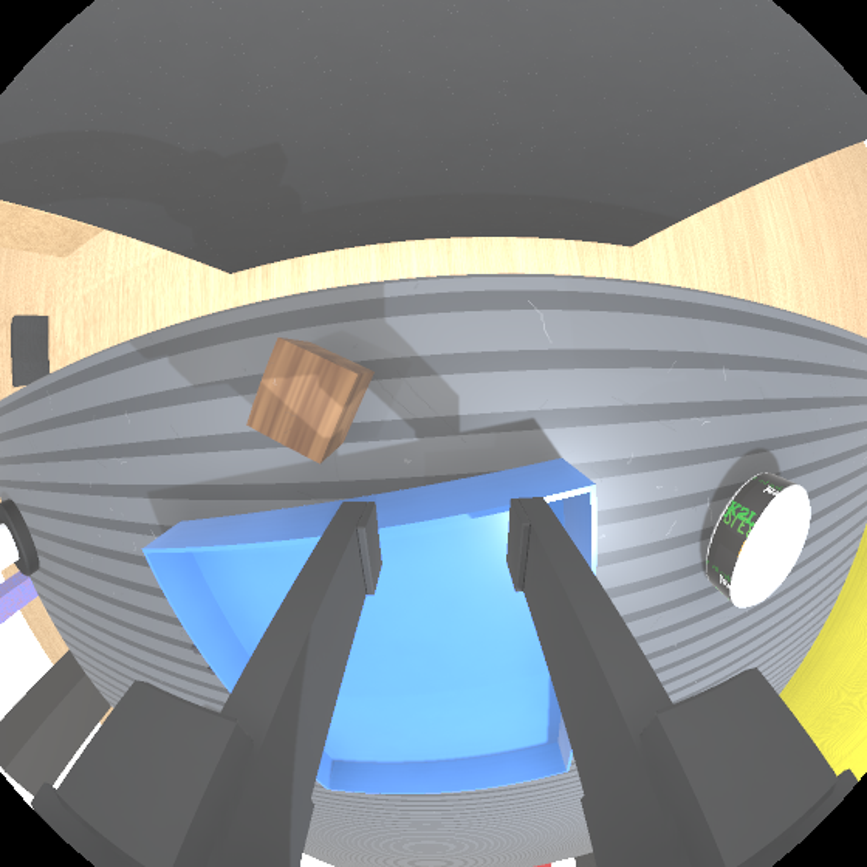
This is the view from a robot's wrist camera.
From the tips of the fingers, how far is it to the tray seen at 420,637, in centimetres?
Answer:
That's about 10.1 centimetres.
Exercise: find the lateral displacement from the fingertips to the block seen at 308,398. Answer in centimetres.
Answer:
Just about 4.5 centimetres to the left.
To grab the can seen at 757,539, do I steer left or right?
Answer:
That's right.
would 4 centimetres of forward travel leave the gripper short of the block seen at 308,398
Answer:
No
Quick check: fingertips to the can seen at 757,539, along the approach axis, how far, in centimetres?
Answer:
Roughly 1.4 centimetres.
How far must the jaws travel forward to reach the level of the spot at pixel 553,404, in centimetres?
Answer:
Estimated 4.9 centimetres.
